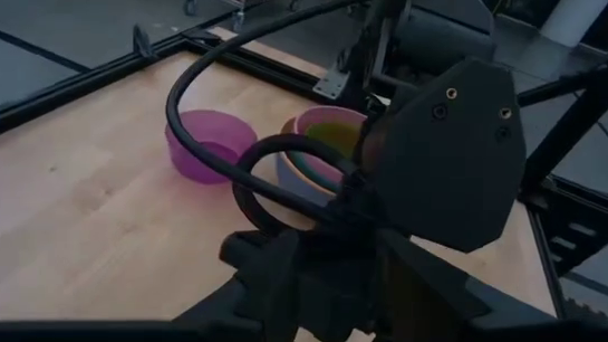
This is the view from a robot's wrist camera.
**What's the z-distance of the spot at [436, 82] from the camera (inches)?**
Around 6.0 in.

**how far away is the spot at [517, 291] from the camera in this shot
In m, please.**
It's 0.468 m away.

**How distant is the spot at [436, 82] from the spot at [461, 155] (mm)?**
My estimate is 33 mm.

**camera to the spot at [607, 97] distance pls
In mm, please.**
Maybe 575 mm.

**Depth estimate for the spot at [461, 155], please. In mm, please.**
Roughly 150 mm from the viewpoint.

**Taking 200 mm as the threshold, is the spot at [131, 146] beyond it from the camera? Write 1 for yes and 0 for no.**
1

